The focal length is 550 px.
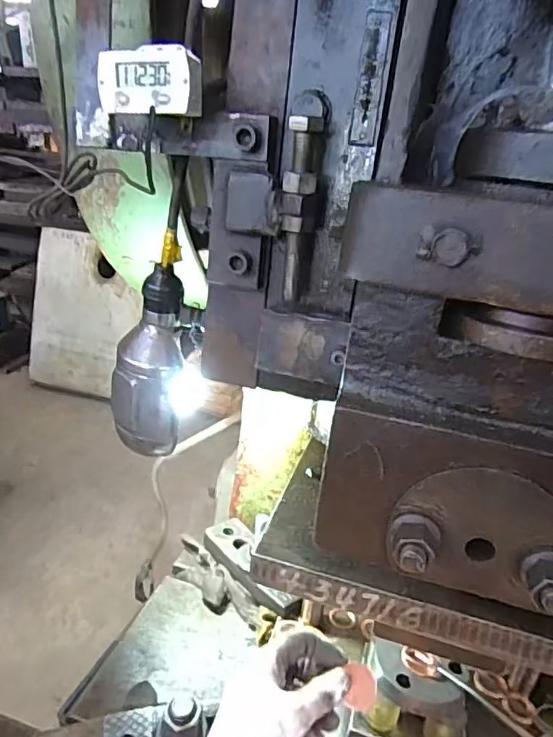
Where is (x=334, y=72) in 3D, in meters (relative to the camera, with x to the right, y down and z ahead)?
(0.040, -0.207, 0.384)

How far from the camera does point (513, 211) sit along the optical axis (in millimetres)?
278

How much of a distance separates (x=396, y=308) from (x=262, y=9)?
0.773 ft

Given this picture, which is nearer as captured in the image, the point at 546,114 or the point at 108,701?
the point at 546,114

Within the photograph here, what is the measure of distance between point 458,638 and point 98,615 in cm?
164.4

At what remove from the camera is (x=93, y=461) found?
2.33 metres

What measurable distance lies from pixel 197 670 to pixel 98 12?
1.971ft

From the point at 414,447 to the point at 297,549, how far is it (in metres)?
0.13

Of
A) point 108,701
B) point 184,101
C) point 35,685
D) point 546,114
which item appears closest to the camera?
point 546,114

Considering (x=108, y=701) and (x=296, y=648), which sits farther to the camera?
(x=108, y=701)

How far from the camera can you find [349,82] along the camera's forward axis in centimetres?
38.2

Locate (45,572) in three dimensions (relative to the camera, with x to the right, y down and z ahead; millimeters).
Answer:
(-784, 691, 1855)

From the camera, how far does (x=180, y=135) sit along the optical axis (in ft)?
1.34

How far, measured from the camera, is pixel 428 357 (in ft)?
1.08

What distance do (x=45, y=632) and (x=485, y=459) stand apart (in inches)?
67.92

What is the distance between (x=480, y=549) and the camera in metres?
0.34

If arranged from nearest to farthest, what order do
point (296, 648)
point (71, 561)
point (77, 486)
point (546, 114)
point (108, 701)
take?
point (546, 114), point (296, 648), point (108, 701), point (71, 561), point (77, 486)

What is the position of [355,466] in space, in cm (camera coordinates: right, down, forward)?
(4.9, 6.2, 34.5)

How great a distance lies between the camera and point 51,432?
8.223 ft

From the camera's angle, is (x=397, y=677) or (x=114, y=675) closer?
(x=397, y=677)

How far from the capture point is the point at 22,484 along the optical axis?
7.375 feet

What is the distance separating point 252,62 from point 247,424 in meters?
0.44

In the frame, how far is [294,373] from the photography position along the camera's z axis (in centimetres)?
43.0
